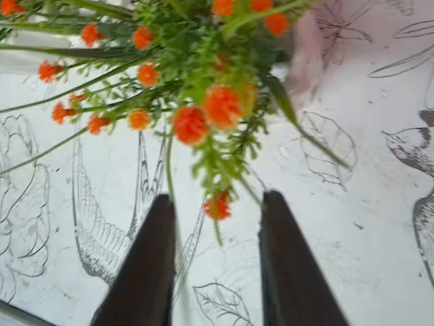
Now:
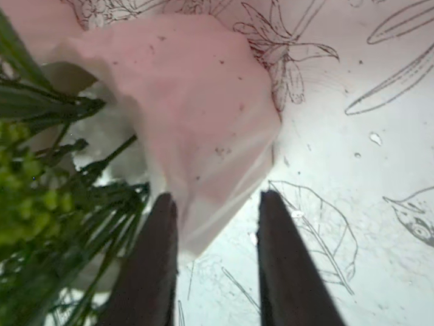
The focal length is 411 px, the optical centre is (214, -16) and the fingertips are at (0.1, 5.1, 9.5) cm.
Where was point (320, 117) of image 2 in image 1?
[351, 75]
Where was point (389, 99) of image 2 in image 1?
[399, 72]
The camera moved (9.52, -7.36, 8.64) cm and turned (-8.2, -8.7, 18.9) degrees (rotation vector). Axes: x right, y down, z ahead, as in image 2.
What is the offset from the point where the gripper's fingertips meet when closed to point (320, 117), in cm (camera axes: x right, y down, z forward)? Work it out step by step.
Match in image 1: (351, 75)
Lens distortion: small
Without the rotation = (351, 75) rotated by (8.2, 8.7, -18.9) degrees = (435, -42)
Disparity in y = -42 - 117 = -159 px
Pixels from centre = -42 - (-16) = -26 px
Depth = (focal length * move down - pixels from centre * move ahead) / disparity = (411 * (-7.36) - (-26) * 8.64) / (-159) = (-3024.96 - (-224.64)) / (-159) = -2800.32 / (-159) = 17.6 cm
Right of the camera ~ 4.5 cm
Down from the camera ~ 5.3 cm
Offset = (right, down, depth) - fingertips = (4.5, 5.3, 17.6) - (0.1, 5.1, 9.5) = (4.4, 0.2, 8.1) cm
Between the fingers? no
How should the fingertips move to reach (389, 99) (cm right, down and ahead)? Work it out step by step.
Match in image 1: (399, 72)
Lens distortion: small
Without the rotation = (399, 72) rotated by (8.2, 8.7, -18.9) degrees = (488, -62)
Disparity in y = -62 - 99 = -161 px
Pixels from centre = -62 - (-16) = -46 px
Depth = (focal length * move down - pixels from centre * move ahead) / disparity = (411 * (-7.36) - (-46) * 8.64) / (-161) = (-3024.96 - (-397.44)) / (-161) = -2627.52 / (-161) = 16.3 cm
Right of the camera ~ 7.0 cm
Down from the camera ~ 4.2 cm
Offset = (right, down, depth) - fingertips = (7.0, 4.2, 16.3) - (0.1, 5.1, 9.5) = (6.9, -0.9, 6.8) cm
Between the fingers? no
